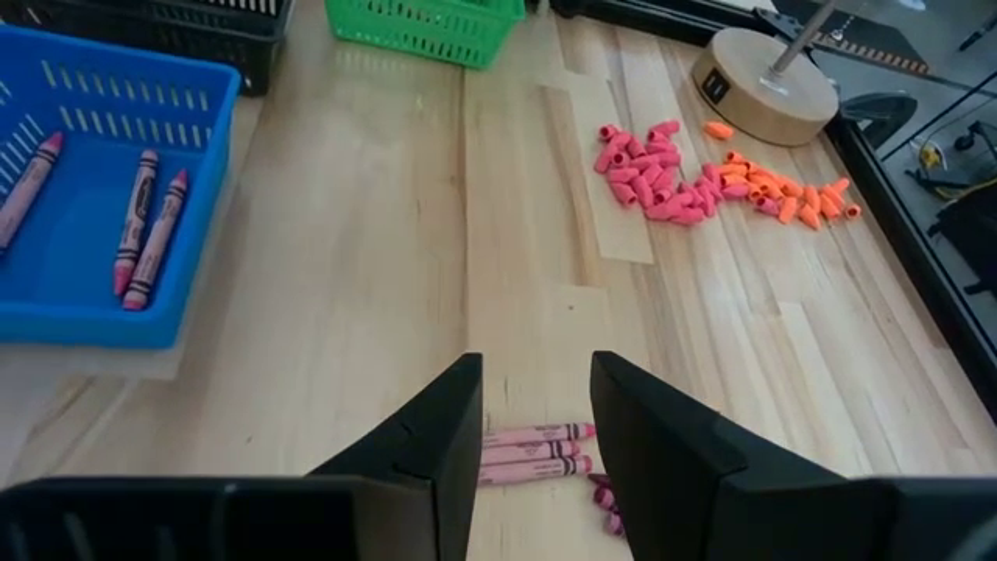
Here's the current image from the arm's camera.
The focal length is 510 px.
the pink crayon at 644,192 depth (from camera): 38 cm
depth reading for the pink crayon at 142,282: 24 cm
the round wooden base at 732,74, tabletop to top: 4 cm
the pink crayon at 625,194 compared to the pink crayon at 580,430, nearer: the pink crayon at 580,430
